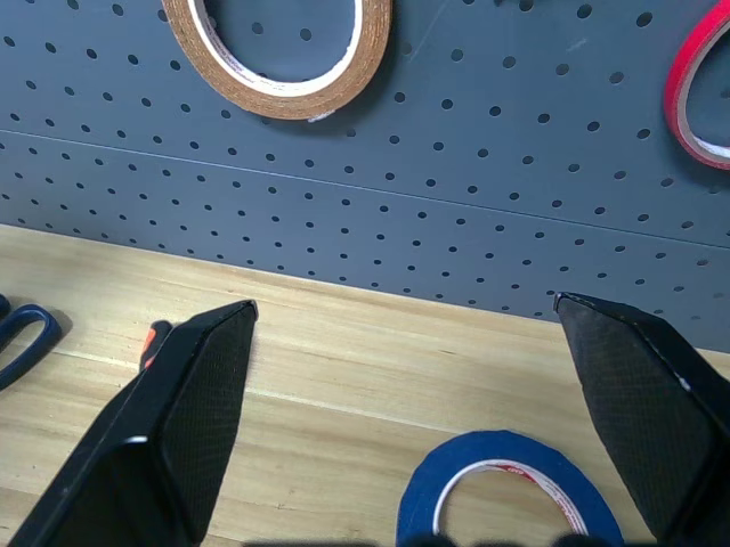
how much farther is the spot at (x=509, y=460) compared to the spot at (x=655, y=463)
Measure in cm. 18.8
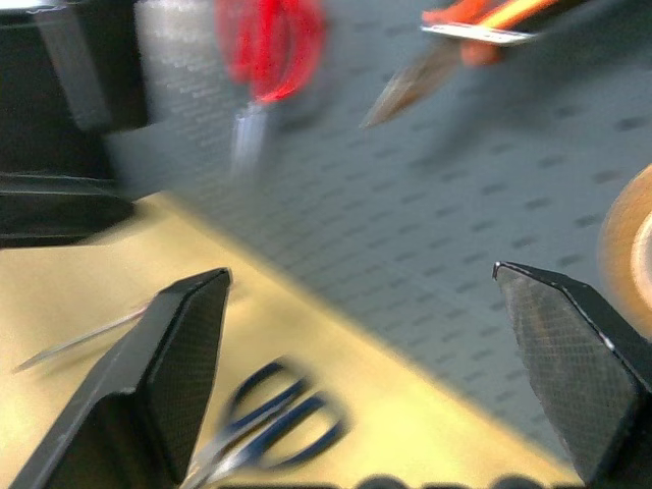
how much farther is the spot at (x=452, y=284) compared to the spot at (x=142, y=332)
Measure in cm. 25.7
